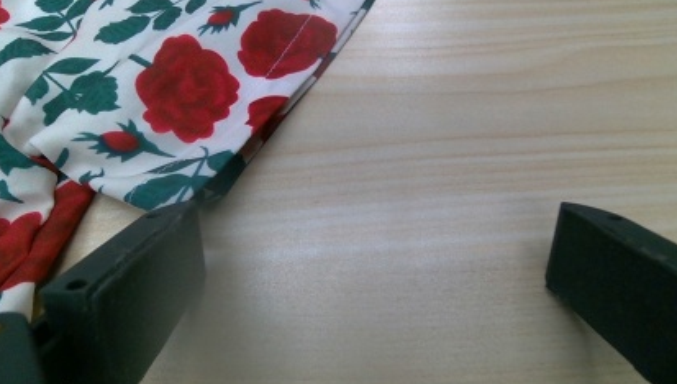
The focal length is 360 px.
- additional distance point <395, 110> beyond point <200, 348> (millimeters): 34
- additional distance point <212, 22> beyond point <327, 319> (millimeters): 34
- measured depth of point <440, 192> (millimeters): 109
- distance point <395, 110> to point <200, 348> (millimeters): 93
- point-to-point distance point <364, 278>–point <212, 22> (millimeters): 103
- depth of point <364, 278> (millimeters): 97
